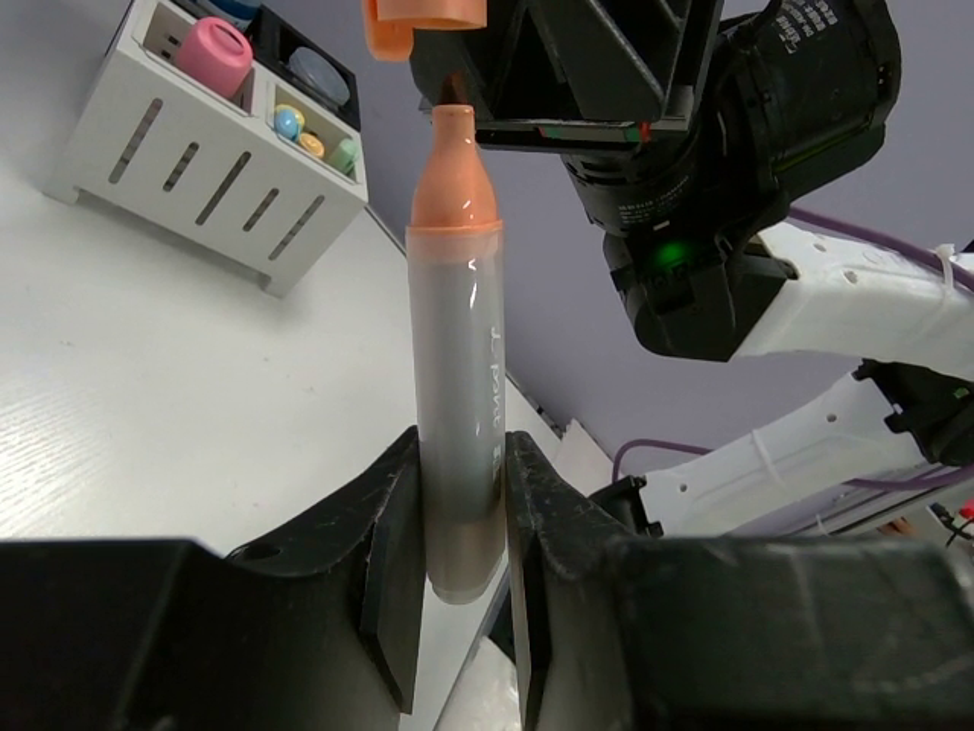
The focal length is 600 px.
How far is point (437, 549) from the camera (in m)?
0.129
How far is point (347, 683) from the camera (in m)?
0.072
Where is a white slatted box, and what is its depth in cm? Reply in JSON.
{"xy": [194, 160], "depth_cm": 41.9}
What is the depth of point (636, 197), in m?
0.238
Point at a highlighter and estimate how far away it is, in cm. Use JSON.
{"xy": [454, 236], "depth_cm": 10.3}
